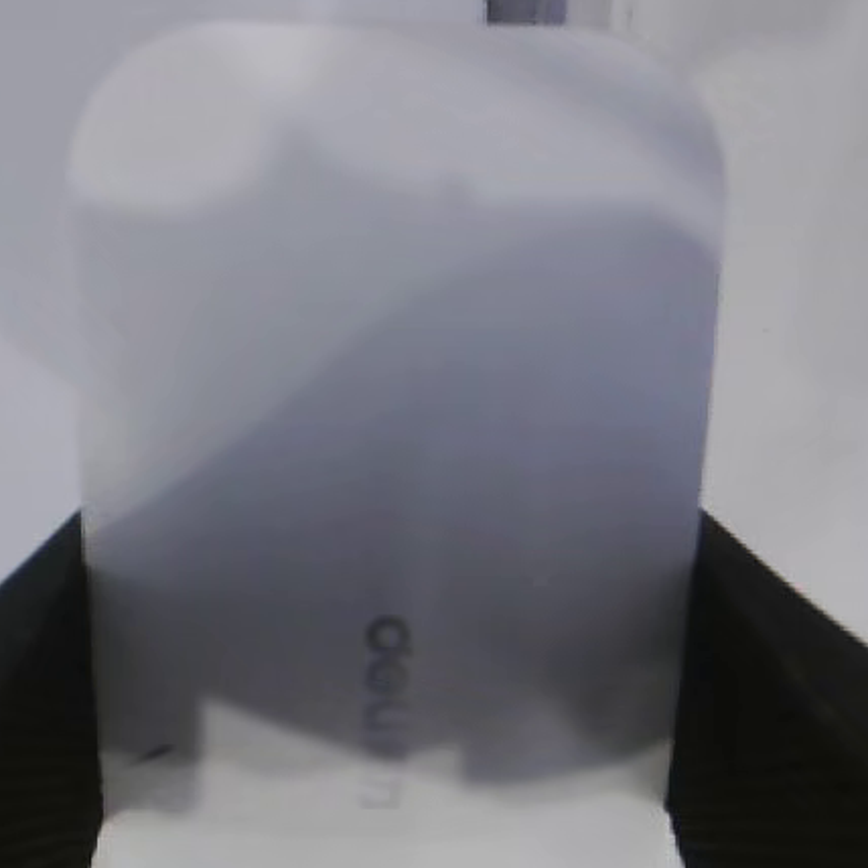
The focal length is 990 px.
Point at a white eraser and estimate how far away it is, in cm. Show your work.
Position in the image: (390, 368)
Opposite edges: (82, 447), (702, 447)
Apparent size = 702 − 82 = 620 px
Physical size ≈ 6.7 cm
Distance from the camera = focal length × physical size ÷ apparent size = 990 × 6.7 ÷ 620 = 10.7 cm
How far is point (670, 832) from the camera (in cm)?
11.2
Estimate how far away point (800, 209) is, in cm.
24.4
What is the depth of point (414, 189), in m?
0.104
